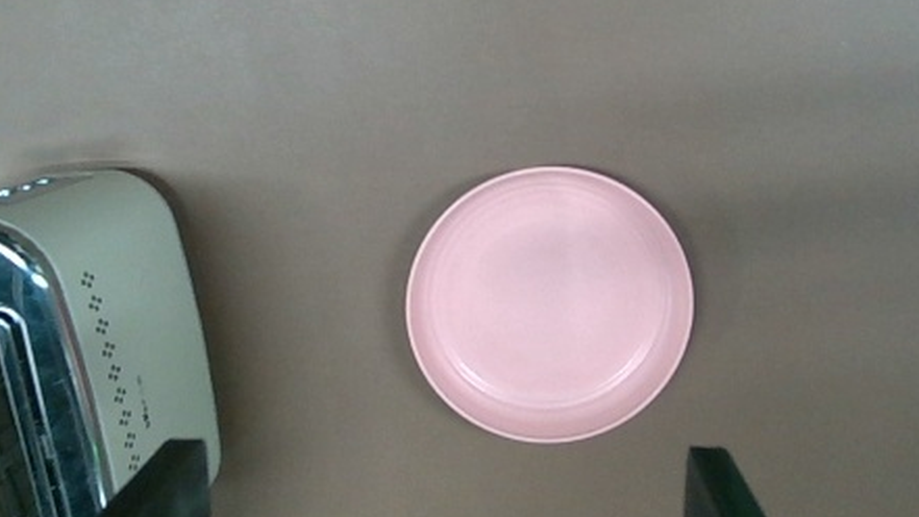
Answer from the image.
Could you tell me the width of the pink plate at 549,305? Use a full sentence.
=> The breadth of the pink plate at 549,305 is about 20.2 centimeters.
